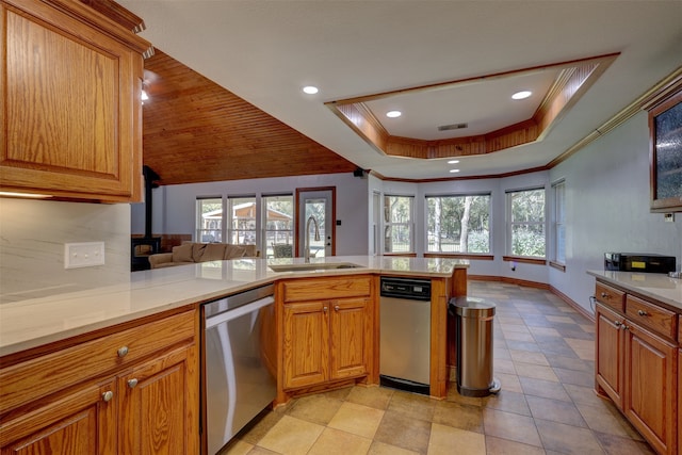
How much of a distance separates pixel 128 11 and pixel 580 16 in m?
2.25

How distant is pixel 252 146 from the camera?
18.7 ft

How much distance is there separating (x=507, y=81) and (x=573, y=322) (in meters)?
3.01

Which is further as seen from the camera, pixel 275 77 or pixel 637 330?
pixel 275 77

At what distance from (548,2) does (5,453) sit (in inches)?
102

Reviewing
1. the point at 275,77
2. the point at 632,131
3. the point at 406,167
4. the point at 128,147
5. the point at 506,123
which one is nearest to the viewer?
the point at 128,147

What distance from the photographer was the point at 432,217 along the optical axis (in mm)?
7070

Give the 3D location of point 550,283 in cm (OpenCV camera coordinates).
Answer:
(374, 101, 557)

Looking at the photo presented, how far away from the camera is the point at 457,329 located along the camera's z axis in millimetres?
2342

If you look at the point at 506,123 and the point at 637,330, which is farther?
the point at 506,123

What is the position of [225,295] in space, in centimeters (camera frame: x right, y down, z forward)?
(-58, 34, 157)

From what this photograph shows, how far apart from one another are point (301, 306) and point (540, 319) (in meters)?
3.46

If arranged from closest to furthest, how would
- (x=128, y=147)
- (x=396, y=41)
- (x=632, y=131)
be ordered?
(x=128, y=147) → (x=396, y=41) → (x=632, y=131)

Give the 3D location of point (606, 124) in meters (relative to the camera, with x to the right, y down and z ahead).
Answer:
(2.75, -1.07, 3.23)

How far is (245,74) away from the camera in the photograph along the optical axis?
219 centimetres

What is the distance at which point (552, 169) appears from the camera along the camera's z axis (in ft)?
18.0

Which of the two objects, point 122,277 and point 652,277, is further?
point 652,277

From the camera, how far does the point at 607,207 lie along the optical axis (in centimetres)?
348

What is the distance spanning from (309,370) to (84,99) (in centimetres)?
190

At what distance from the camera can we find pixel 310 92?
2.50 metres

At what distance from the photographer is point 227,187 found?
721 centimetres

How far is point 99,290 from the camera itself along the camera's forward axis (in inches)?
57.2

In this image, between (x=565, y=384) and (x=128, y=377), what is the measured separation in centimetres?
283
